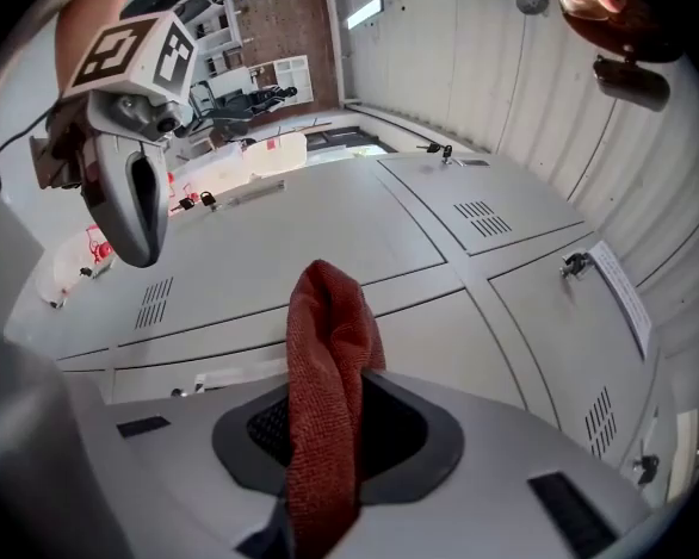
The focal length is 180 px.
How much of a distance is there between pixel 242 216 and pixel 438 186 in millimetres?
305

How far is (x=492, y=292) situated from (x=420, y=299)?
7.6 cm

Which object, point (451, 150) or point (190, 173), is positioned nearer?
point (451, 150)

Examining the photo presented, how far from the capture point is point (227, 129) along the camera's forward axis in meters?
1.786

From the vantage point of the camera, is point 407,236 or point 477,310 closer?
point 477,310

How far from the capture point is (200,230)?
0.749 feet

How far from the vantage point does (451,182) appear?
260 mm

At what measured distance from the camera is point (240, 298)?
0.519 ft

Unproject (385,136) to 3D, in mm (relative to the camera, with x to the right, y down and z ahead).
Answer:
(567, -2134, 2261)

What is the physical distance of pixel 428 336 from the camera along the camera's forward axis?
13.3cm

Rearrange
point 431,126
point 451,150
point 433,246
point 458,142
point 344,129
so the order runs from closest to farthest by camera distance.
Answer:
point 433,246
point 451,150
point 458,142
point 431,126
point 344,129

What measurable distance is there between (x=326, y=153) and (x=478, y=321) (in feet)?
9.773

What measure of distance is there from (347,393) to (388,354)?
5.2cm

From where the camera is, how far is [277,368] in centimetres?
12.3

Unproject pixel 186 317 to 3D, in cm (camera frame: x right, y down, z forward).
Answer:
(-17.2, 4.1, 14.8)

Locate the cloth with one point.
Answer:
(326, 415)

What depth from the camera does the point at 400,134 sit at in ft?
6.379

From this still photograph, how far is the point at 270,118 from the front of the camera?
2.928 metres
